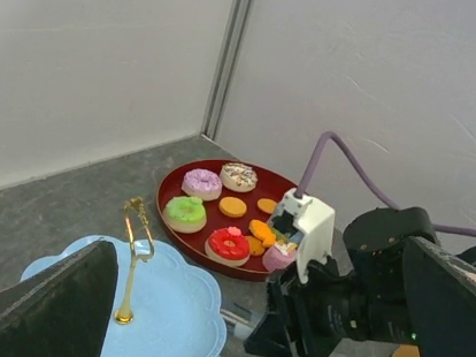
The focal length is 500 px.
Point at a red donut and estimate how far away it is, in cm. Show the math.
Location: (227, 245)
Edges: (206, 246), (248, 246)
Apparent size = 248 - 206 = 42 px
Actual size ≈ 6.5 cm
Depth = focal length * actual size / apparent size = 500 * 6.5 / 42 = 77.4 cm
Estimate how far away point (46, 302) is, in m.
0.100
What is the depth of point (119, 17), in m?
0.780
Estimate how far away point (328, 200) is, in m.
0.963
